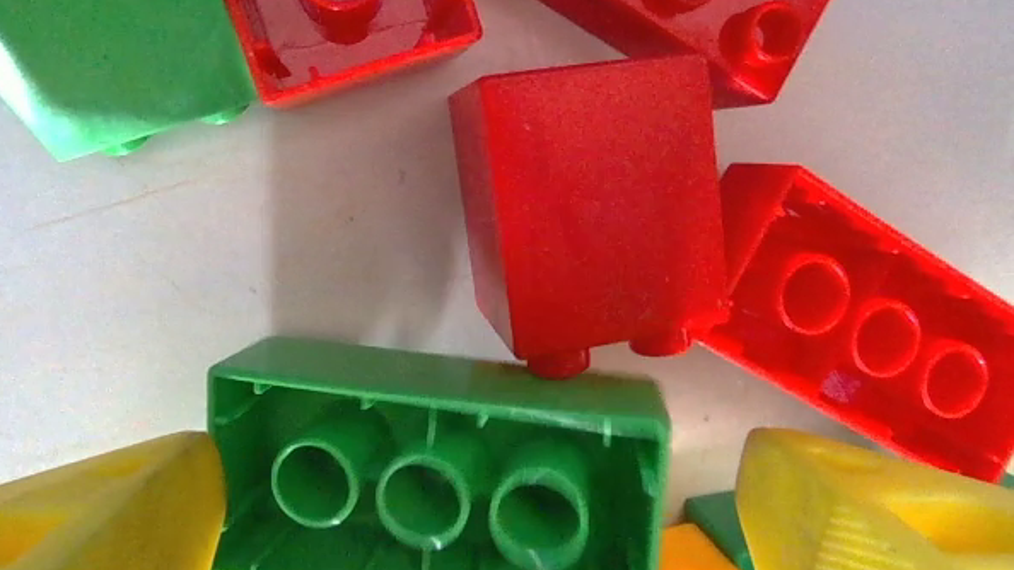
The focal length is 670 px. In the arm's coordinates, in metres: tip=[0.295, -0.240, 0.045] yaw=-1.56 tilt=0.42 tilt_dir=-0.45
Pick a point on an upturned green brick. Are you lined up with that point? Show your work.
Upturned green brick: pixel (432, 465)
Spot straight below the gripper: (472, 449)
Error right in the image ≈ -0.006 m
Error up in the image ≈ -0.001 m
Image right, in the arm's axes = (cos(yaw), sin(yaw)) = (cos(-1.56), sin(-1.56)) = (0.011, -1.000)
Image up, in the arm's axes = (-sin(yaw), cos(yaw)) = (1.000, 0.011)
Move = error right · image right + error up · image up = -0.006 · (0.011, -1.000) + (-0.001) · (1.000, 0.011) = (-0.001, 0.006) m
Target = tip + move = (0.295, -0.240) + (-0.001, 0.006) = (0.294, -0.234) m
Distance to move = √((-0.001)² + 0.006²) = 0.006 m
Lined up (within 0.02 m)? 0.006 < 0.02, so yes
